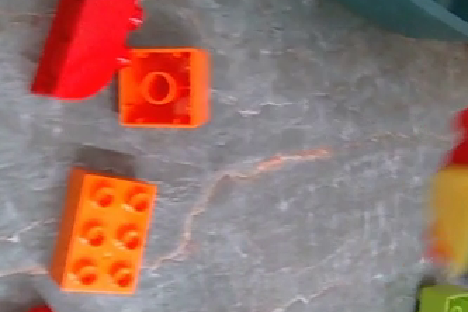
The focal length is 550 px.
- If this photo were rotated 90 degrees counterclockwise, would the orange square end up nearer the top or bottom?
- bottom
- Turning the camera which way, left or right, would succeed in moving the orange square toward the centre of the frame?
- left
